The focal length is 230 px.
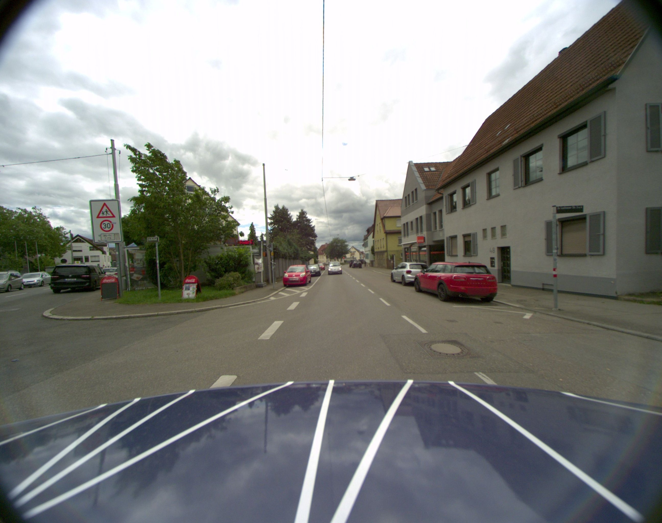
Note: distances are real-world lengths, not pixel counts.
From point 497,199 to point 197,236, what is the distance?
1587cm

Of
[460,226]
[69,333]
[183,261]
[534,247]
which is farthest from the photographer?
[460,226]

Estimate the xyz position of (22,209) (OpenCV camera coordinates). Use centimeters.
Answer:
(-7150, -1270, 5361)

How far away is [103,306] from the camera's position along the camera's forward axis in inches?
382

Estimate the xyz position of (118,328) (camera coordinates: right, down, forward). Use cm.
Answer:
(-621, 186, 675)

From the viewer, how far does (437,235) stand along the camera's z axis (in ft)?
67.4

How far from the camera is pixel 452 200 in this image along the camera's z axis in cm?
1689

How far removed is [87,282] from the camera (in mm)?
15805

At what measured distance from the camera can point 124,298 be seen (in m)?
11.0

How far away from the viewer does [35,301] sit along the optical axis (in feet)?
41.2

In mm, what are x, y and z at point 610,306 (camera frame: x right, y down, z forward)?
(8380, 1271, 7011)

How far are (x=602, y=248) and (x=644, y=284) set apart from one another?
1.55 metres

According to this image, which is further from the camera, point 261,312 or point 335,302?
point 335,302

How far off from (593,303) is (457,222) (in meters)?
9.69

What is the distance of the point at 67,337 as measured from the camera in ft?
19.7

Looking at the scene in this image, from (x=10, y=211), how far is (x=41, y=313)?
75.2m

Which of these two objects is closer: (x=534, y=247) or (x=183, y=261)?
(x=534, y=247)

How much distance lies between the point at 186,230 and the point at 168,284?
114 inches

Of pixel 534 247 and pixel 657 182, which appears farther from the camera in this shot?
pixel 534 247

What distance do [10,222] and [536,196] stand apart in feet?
293

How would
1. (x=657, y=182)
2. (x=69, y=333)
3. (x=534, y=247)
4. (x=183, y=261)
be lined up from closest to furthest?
(x=69, y=333) < (x=657, y=182) < (x=534, y=247) < (x=183, y=261)

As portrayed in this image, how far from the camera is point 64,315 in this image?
8416 millimetres

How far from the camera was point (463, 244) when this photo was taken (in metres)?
15.5
